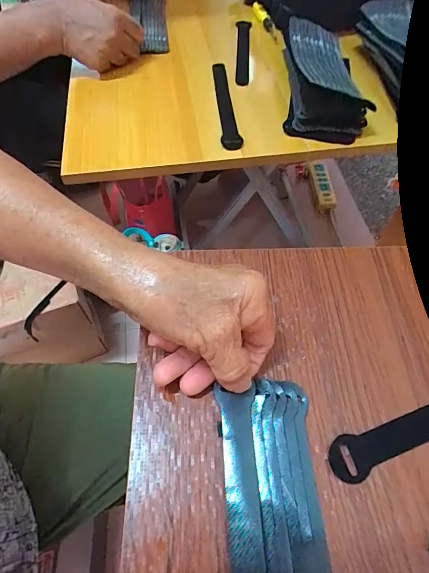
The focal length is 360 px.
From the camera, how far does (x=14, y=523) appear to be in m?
0.270

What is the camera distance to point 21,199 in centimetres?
22.6

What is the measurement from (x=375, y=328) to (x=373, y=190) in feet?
3.415

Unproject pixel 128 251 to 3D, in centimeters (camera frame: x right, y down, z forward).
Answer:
(-4.9, -2.0, 20.3)

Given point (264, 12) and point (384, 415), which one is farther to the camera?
point (264, 12)

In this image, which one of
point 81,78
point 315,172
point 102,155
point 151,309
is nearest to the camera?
point 151,309

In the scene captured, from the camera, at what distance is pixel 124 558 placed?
0.202 meters

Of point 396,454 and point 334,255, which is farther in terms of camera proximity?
point 334,255

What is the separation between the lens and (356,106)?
0.437 m

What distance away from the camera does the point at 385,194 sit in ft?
3.785

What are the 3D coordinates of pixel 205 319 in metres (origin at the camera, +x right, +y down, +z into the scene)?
(-0.005, 0.019, 0.201)

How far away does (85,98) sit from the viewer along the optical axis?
0.541m

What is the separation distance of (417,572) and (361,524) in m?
0.034

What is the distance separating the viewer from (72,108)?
1.808 feet

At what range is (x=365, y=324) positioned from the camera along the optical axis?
282mm

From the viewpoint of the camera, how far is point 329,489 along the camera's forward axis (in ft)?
0.715

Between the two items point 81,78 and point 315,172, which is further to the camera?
point 315,172

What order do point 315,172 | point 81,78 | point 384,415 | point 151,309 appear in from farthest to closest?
point 315,172 → point 81,78 → point 384,415 → point 151,309

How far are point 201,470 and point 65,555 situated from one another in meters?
0.599

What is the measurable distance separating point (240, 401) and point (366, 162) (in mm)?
1242

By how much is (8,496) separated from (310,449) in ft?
0.770

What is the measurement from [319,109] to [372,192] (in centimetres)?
83.1

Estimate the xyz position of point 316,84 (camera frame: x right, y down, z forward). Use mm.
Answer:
(121, -239, 423)
